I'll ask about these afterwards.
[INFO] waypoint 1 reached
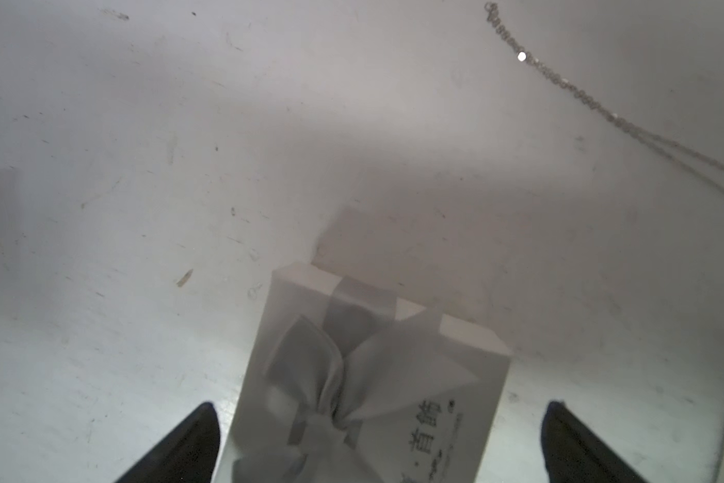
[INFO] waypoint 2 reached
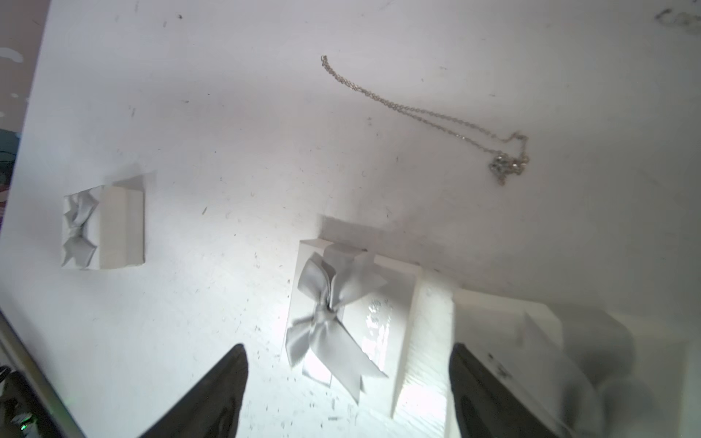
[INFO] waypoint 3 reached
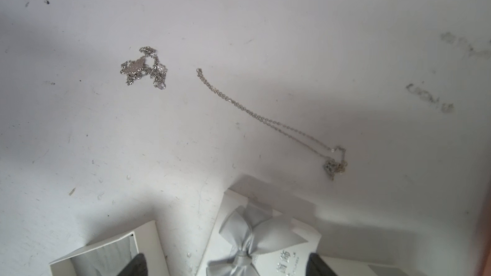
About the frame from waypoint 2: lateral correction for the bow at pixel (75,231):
left: 25.4cm
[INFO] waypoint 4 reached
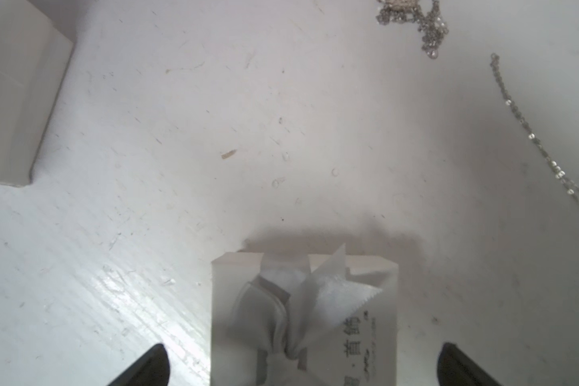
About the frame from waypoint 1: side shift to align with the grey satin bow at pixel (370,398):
left: 0.4cm
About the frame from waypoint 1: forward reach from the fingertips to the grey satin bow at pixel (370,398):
0.5cm
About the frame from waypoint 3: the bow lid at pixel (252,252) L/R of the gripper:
right
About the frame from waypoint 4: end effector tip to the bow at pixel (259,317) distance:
2.1cm
